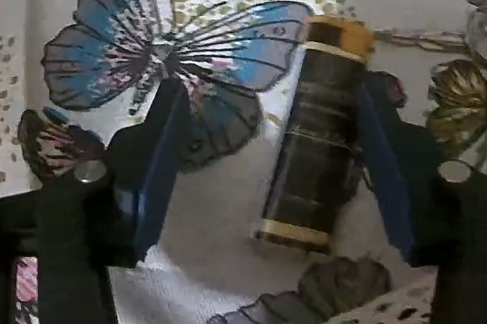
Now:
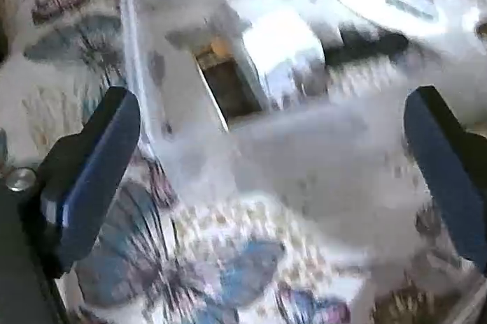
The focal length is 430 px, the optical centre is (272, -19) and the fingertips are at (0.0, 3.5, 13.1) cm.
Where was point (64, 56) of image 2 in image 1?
out of view
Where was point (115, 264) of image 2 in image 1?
[95, 51]
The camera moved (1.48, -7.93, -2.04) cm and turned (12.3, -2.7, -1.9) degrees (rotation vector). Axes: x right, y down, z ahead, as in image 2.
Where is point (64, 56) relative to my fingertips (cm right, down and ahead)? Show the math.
Same point in image 1: out of view, so can't triangulate
Estimated depth ≈ 24.7 cm
Right of the camera ≈ -13.2 cm
Down from the camera ≈ 4.8 cm
From the fingertips = (right, down, depth) - fingertips = (-13.2, 4.8, 24.7) - (0.0, 3.5, 13.1) = (-13.2, 1.3, 11.6) cm
Between the fingers? no
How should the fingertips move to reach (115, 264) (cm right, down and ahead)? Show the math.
Same point in image 1: (95, 51)
Lens distortion: too large to triangulate
Estimated depth ≈ 15.6 cm
Right of the camera ≈ -7.2 cm
Down from the camera ≈ 13.1 cm
From the fingertips = (right, down, depth) - fingertips = (-7.2, 13.1, 15.6) - (0.0, 3.5, 13.1) = (-7.2, 9.6, 2.5) cm
Between the fingers? no
